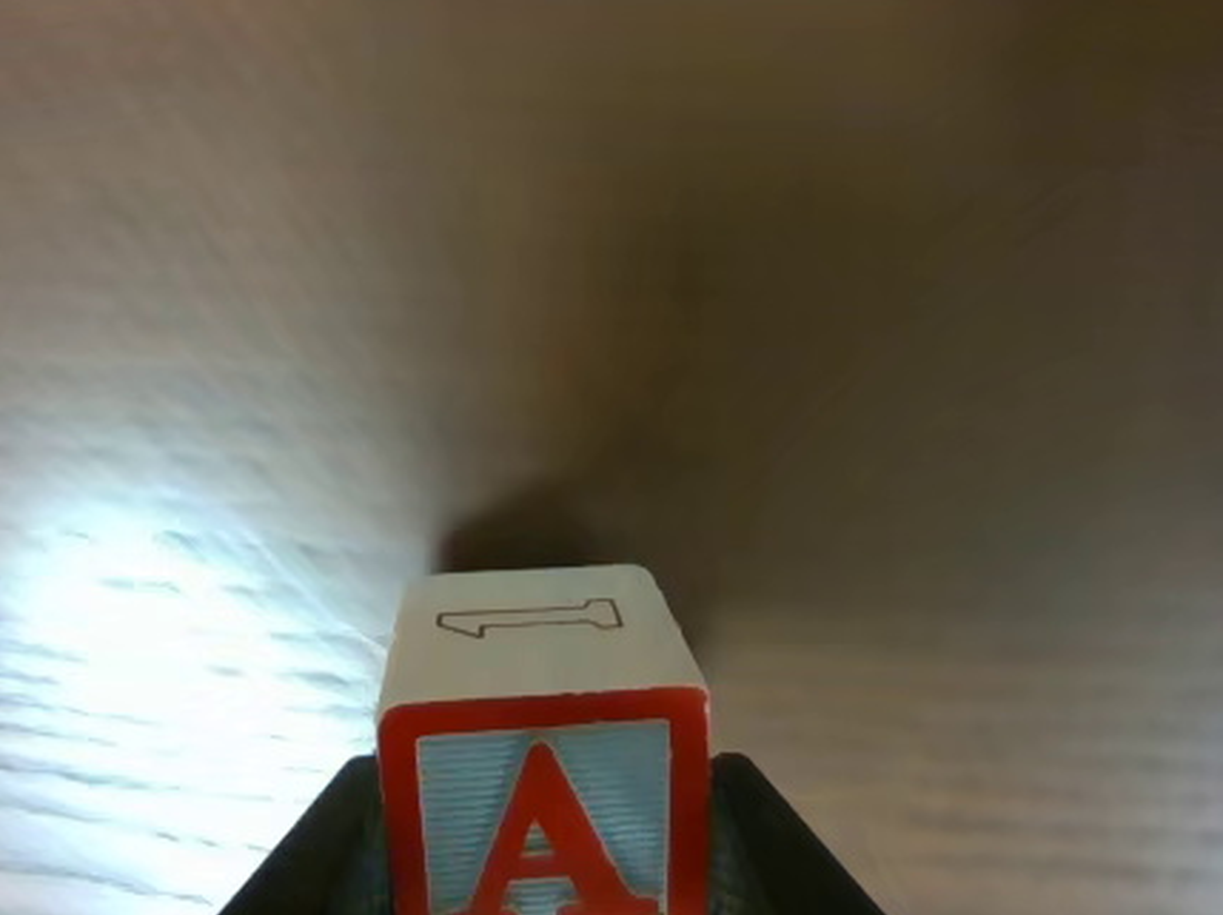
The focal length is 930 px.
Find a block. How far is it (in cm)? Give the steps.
Location: (540, 696)
Opposite edges: (382, 777), (707, 761)
Size in the image = sqrt((707 - 382)^2 + (777 - 761)^2) = 325 px
Actual size: about 2.9 cm
Distance = focal length * actual size / size in the image = 930 * 2.9 / 325 = 8.3 cm
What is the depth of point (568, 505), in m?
0.114
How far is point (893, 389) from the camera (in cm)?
11.0
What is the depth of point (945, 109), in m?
0.103
